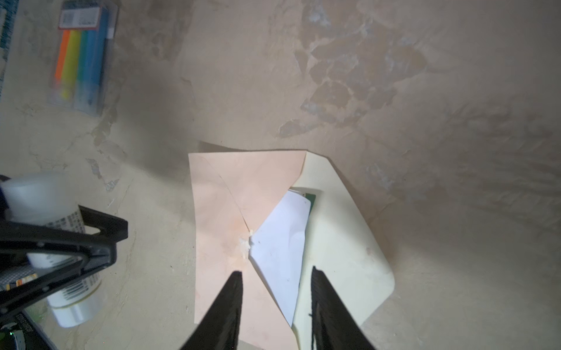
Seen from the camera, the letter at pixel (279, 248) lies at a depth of 7 inches.
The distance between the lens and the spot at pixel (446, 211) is 5 inches.
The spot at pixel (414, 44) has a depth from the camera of 5 inches.
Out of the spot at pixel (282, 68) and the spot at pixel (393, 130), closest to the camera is the spot at pixel (393, 130).
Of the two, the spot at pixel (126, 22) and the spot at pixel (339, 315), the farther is the spot at pixel (126, 22).
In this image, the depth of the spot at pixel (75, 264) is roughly 4 inches.
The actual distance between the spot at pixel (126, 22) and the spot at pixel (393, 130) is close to 13 inches.
